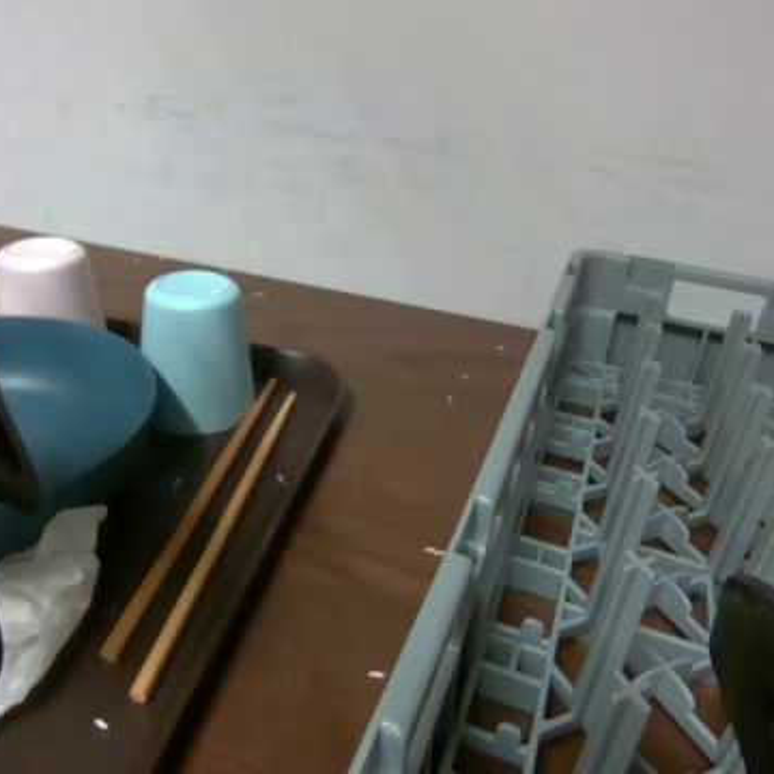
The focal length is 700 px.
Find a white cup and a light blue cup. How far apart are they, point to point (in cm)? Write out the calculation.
White cup: at (44, 267), depth ≈ 43.9 cm
Light blue cup: at (196, 347), depth ≈ 40.7 cm
Gap in the image plane ≈ 11.7 cm
Depth gap = 43.9 - 40.7 = 3.2 cm
Straight-line distance = √(gap in the image plane² + depth gap²) = √(11.7² + 3.2²) = 12.1 cm
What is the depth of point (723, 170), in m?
0.517
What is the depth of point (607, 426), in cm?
45.2
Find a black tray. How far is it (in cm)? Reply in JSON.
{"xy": [48, 738], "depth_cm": 25.3}
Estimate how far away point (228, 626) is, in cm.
30.2
